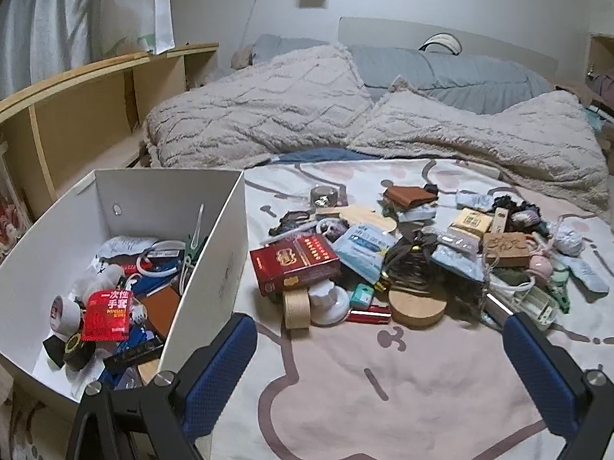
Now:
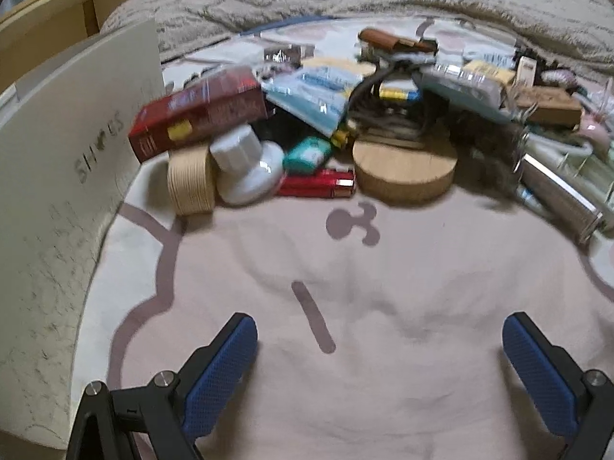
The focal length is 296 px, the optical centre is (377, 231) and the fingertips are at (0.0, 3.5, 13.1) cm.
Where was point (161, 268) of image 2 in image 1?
[285, 360]
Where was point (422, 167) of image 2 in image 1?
[428, 307]
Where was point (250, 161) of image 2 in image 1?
[333, 302]
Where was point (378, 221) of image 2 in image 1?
[404, 338]
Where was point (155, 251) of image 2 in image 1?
[277, 349]
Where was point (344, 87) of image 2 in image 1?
[379, 247]
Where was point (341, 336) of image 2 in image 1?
[390, 393]
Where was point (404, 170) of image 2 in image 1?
[418, 310]
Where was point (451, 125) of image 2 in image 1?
[445, 275]
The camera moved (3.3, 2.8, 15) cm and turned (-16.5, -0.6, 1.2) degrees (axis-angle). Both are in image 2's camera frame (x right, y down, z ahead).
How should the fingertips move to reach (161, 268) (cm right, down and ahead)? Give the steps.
In image 1: (285, 360)
Lens distortion: too large to triangulate
Depth by eye ≈ 12.7 cm
Right of the camera ≈ -11.6 cm
Down from the camera ≈ 2.0 cm
Offset = (right, down, depth) − fingertips = (-11.6, 2.0, 12.7) − (0.0, 3.5, 13.1) = (-11.6, -1.5, -0.4) cm
If I closed now, would that point be between the fingertips? no
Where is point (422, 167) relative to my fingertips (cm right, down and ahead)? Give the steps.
In image 1: (428, 307)
Lens distortion: too large to triangulate
Depth by eye ≈ 17.0 cm
Right of the camera ≈ 2.7 cm
Down from the camera ≈ -3.8 cm
Offset = (right, down, depth) − fingertips = (2.7, -3.8, 17.0) − (0.0, 3.5, 13.1) = (2.7, -7.3, 3.9) cm
If I closed now, would that point be between the fingertips? no
